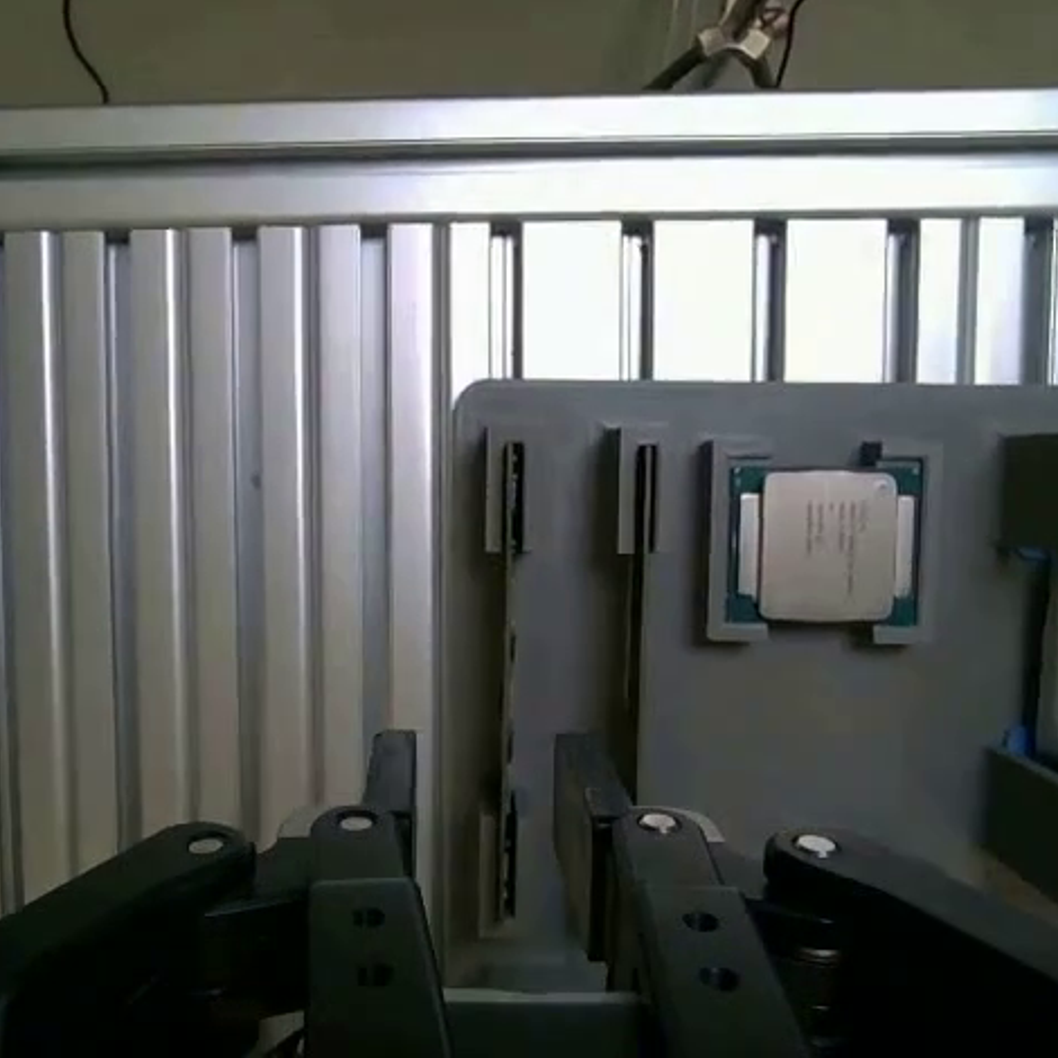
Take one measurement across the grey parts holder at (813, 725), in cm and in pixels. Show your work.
True size: about 17.6 cm
Edges: (447, 679), (1032, 686)
Size in pixels = sqrt((1032 - 447)^2 + (686 - 679)^2) = 585 px
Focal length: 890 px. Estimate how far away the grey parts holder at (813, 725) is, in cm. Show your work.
Depth = focal length * true size / size in pixels = 890 * 17.6 / 585 = 26.8 cm
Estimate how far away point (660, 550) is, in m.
0.244
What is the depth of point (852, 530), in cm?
24.9
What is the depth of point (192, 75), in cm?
113.4
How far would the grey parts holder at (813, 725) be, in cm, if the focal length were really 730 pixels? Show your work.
Depth = focal length * true size / size in pixels = 730 * 17.6 / 585 = 22.0 cm
